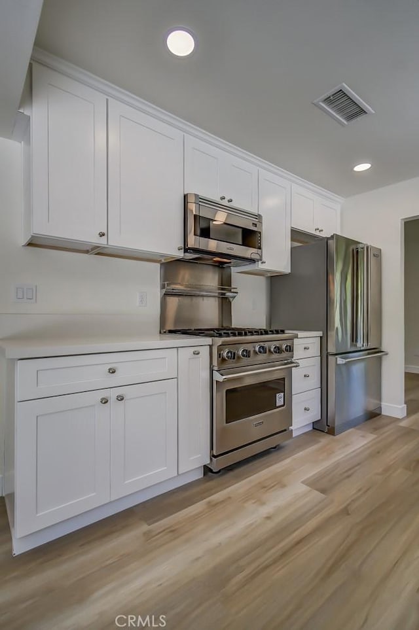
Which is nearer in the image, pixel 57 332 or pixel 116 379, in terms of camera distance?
pixel 116 379

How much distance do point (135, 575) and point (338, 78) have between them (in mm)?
2759

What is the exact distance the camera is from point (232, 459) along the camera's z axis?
7.17ft

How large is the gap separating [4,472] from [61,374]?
3.00 ft

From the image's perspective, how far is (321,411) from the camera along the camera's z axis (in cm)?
304

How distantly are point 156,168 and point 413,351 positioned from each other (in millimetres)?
5938

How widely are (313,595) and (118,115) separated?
2644 mm

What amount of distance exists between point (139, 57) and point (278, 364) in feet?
7.01

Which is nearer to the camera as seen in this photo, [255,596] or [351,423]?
[255,596]

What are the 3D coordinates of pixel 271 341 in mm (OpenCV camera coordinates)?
(467, 198, 2418)

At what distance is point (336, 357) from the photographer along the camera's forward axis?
2.96m

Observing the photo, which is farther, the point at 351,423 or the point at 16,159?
the point at 351,423

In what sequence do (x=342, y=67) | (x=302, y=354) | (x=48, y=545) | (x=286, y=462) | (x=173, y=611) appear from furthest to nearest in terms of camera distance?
1. (x=302, y=354)
2. (x=286, y=462)
3. (x=342, y=67)
4. (x=48, y=545)
5. (x=173, y=611)

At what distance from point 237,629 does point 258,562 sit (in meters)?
0.32

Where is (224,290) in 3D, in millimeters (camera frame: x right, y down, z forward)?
(145, -234, 3014)

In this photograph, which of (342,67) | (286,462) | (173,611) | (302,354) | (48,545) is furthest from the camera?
(302,354)

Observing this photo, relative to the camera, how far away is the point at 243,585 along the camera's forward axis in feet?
4.29

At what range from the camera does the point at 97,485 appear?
1619 mm

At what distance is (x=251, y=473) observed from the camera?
2.19 m

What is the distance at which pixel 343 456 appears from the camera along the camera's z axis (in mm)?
2488

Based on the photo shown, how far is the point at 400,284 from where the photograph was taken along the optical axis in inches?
136

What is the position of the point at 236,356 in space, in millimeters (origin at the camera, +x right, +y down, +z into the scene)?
(179, 283, 2166)

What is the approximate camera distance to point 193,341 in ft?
6.59
